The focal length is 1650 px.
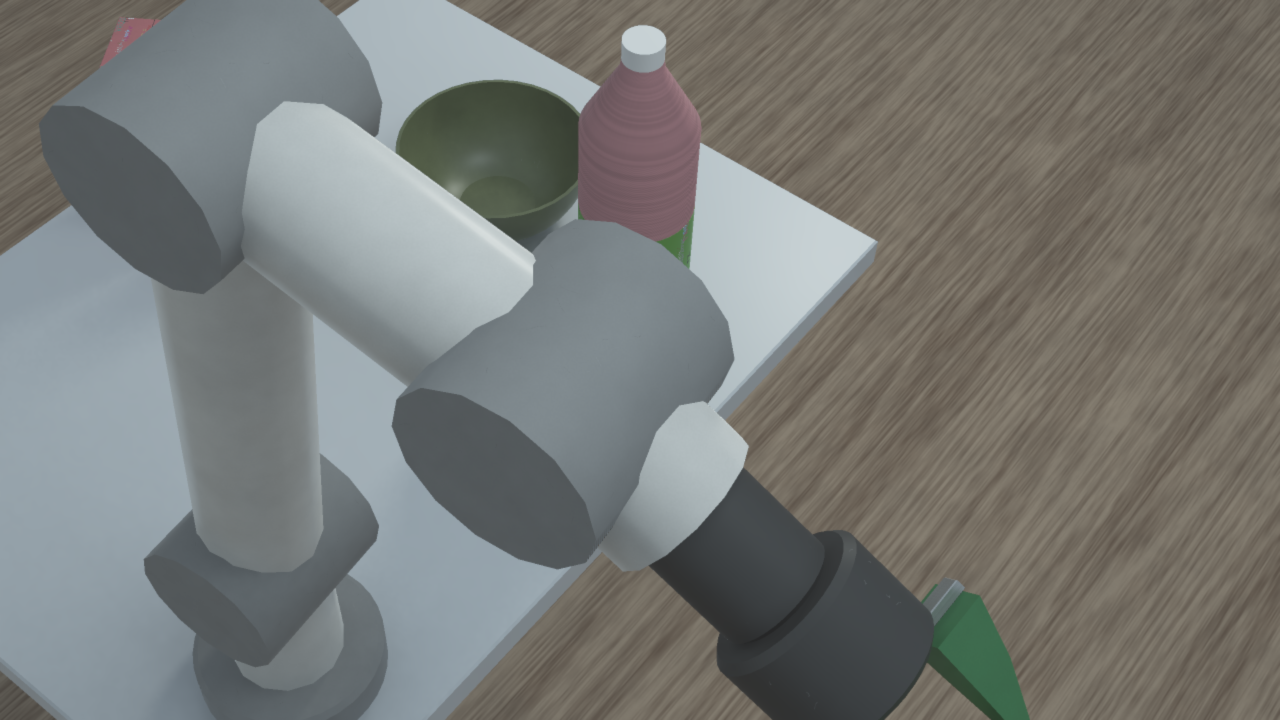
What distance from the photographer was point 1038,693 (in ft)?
6.146

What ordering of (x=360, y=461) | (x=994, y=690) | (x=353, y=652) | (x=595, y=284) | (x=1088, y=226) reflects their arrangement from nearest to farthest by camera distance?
(x=595, y=284) < (x=994, y=690) < (x=353, y=652) < (x=360, y=461) < (x=1088, y=226)

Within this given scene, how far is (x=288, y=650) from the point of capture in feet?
3.521

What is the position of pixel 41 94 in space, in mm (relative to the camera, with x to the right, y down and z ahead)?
(-880, -390, 2426)

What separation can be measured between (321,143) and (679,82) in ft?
6.046

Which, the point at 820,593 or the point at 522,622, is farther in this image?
the point at 522,622

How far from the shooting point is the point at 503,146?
4.812ft

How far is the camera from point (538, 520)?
660 millimetres

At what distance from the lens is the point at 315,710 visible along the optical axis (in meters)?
1.104

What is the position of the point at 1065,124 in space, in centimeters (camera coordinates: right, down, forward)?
(63.4, -35.1, 245.9)

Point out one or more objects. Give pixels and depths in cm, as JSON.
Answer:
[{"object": "bowl", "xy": [498, 151], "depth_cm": 146.7}]

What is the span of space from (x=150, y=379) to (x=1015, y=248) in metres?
1.354

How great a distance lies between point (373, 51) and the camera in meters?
1.565

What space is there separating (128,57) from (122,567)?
61.2 centimetres

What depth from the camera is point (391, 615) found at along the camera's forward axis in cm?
119.0

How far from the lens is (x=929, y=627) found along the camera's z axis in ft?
2.323

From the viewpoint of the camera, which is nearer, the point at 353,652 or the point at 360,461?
the point at 353,652

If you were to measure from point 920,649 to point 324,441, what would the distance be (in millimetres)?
692
